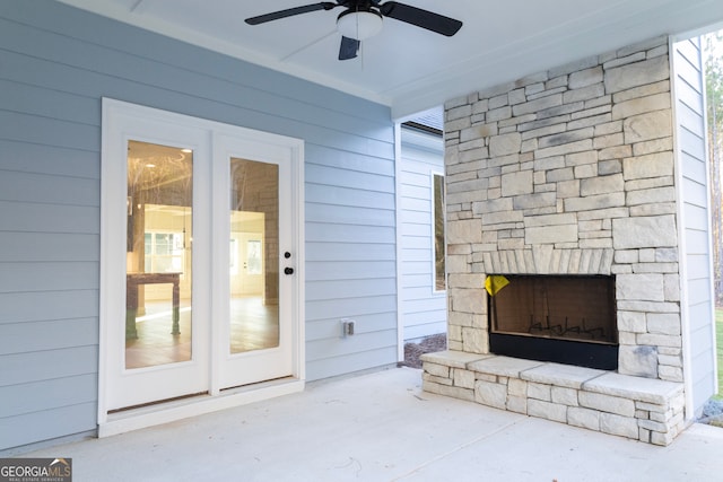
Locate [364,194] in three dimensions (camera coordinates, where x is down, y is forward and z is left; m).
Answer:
(-0.44, 4.59, -0.03)

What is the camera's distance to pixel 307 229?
4113 millimetres

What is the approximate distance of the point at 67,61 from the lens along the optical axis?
116 inches

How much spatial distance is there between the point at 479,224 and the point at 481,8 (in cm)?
168

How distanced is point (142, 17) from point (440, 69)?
92.7 inches

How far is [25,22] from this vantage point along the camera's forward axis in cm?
280

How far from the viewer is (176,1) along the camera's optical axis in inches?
121

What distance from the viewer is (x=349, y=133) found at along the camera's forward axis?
4.51 metres

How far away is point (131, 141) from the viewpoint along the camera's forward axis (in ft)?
10.7

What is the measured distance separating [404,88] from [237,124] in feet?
5.61

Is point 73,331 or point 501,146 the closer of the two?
point 73,331

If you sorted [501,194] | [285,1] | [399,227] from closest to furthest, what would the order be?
1. [285,1]
2. [501,194]
3. [399,227]

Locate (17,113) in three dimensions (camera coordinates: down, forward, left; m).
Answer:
(-0.73, 2.76, 1.96)

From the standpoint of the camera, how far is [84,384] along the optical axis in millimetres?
2930

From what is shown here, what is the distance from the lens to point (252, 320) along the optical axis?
3.81 meters

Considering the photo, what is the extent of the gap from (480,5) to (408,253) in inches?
140

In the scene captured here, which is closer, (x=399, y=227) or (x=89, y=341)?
(x=89, y=341)

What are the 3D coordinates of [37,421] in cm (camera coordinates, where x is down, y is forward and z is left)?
(103, 276, 185)

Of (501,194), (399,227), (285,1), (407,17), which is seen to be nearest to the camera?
(407,17)

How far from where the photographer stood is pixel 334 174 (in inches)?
172

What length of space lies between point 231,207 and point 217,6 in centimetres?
139

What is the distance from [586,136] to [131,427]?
3643mm

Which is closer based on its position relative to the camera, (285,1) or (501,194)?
(285,1)
